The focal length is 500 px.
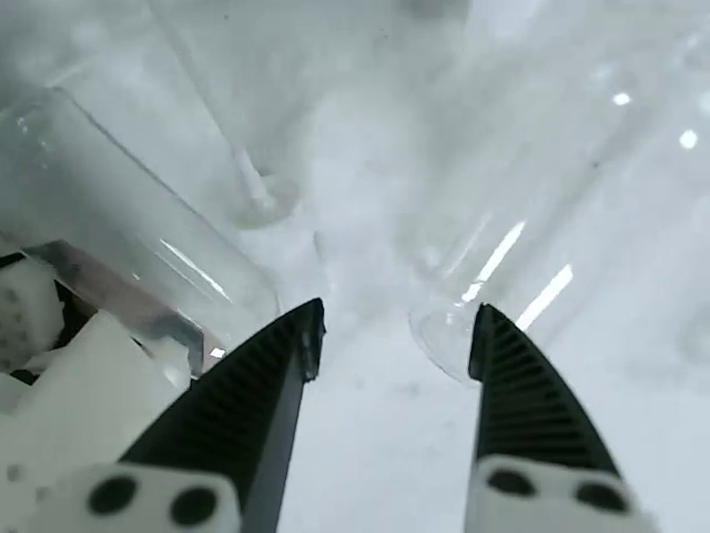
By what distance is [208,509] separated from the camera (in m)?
0.071

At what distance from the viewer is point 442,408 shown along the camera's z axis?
203 mm

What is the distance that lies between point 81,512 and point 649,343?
181 millimetres

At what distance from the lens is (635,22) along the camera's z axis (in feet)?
0.437

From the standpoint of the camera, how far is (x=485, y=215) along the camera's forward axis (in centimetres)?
16.2

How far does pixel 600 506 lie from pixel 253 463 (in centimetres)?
5.3

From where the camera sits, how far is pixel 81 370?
170 mm

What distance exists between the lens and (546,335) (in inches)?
7.18

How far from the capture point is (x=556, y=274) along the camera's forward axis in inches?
6.70

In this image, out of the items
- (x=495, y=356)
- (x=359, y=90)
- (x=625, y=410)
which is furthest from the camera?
(x=625, y=410)

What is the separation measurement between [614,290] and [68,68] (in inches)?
7.39

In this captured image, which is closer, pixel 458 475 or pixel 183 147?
pixel 183 147

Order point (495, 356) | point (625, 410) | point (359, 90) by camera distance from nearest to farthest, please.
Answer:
point (495, 356)
point (359, 90)
point (625, 410)

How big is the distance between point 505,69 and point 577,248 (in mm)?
63

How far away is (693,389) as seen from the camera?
0.622 feet

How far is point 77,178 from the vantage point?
0.166 m

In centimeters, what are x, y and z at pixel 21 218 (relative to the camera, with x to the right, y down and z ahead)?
(-12.0, -1.7, 17.4)

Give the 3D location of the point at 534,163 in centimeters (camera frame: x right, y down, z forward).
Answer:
(5.1, -3.1, 15.3)

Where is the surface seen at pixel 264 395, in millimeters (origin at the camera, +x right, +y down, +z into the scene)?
(-20, 25, 99)

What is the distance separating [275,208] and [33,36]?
8.5 centimetres

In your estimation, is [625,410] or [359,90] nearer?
[359,90]

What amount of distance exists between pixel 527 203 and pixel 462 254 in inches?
1.04

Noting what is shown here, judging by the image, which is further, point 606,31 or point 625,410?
point 625,410
